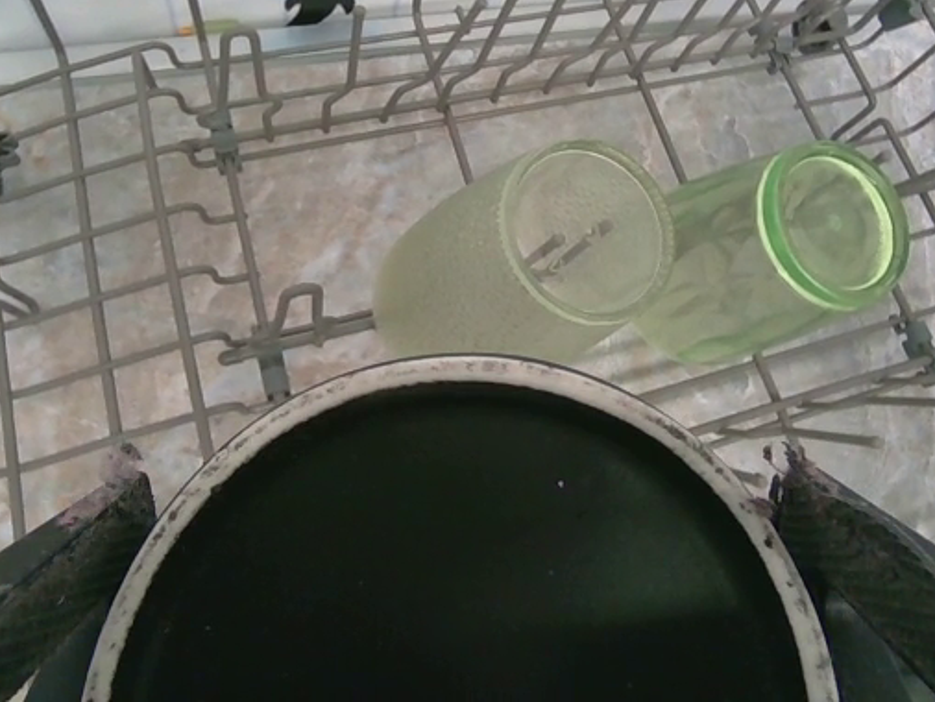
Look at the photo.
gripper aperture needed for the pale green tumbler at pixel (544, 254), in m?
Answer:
Approximately 0.063 m
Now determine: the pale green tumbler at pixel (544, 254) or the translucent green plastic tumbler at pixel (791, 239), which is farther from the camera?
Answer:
The translucent green plastic tumbler
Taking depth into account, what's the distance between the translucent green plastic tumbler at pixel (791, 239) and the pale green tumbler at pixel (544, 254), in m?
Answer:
Approximately 0.105 m
